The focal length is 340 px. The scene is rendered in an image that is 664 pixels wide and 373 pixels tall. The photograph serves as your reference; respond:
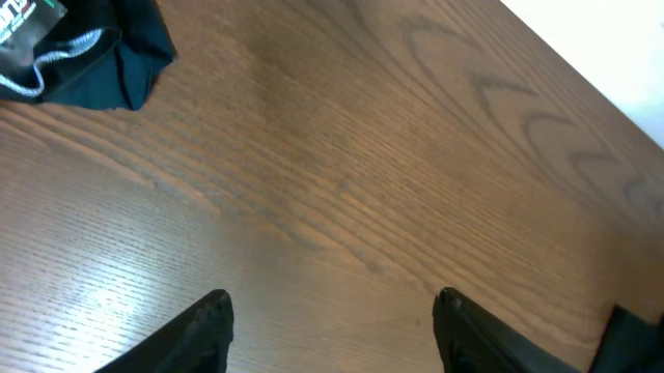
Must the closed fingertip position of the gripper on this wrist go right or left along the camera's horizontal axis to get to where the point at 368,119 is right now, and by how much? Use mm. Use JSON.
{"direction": "right", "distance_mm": 36}

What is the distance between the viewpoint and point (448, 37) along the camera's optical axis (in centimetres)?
37.5

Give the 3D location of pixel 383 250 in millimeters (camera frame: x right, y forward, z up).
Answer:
(53, 367, -69)

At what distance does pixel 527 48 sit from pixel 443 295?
439 millimetres

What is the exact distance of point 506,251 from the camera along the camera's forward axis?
434 mm

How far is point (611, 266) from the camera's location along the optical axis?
518 mm

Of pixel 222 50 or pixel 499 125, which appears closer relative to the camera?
pixel 222 50

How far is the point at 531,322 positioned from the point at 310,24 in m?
0.477

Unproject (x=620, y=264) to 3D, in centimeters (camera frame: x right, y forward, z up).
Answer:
(45.2, 52.7, -12.3)

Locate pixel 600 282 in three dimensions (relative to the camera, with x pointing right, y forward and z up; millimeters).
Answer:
(407, 511, -146)

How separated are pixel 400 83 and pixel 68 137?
302mm

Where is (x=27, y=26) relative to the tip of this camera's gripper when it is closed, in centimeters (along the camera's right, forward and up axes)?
(-15.2, 7.1, 11.4)

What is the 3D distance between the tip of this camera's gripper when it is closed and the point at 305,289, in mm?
255

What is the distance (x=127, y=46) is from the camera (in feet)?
0.780

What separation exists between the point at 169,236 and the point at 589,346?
2.028ft

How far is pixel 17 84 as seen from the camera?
0.600 ft

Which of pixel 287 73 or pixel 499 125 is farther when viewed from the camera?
pixel 499 125

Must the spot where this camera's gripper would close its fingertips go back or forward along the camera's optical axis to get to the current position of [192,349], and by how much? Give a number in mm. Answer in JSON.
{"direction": "back", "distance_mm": 25}

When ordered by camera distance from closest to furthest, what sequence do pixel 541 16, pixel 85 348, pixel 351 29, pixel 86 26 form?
1. pixel 86 26
2. pixel 85 348
3. pixel 351 29
4. pixel 541 16

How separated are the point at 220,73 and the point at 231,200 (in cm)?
11.3

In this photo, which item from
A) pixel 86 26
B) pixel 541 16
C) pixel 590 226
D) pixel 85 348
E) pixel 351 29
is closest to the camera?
pixel 86 26

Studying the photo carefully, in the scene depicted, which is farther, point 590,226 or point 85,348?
point 590,226

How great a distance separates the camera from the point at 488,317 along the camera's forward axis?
0.239 ft

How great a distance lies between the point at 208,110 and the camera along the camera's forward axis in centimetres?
29.2

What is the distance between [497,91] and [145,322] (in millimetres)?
445

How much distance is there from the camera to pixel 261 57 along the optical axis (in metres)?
0.304

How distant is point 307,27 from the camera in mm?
317
